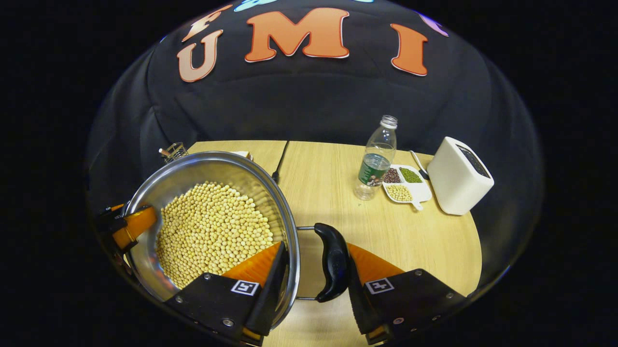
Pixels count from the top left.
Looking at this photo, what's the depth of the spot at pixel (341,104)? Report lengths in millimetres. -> Somewhere near 445 mm.
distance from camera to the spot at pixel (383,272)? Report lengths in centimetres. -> Maybe 8.2 cm.
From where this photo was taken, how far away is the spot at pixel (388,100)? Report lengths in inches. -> The depth is 15.9 in.
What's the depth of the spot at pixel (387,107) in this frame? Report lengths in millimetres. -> Roughly 428 mm.
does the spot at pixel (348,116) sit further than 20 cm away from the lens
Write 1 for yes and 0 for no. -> 1
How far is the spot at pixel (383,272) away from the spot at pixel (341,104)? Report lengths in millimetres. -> Close to 507 mm.
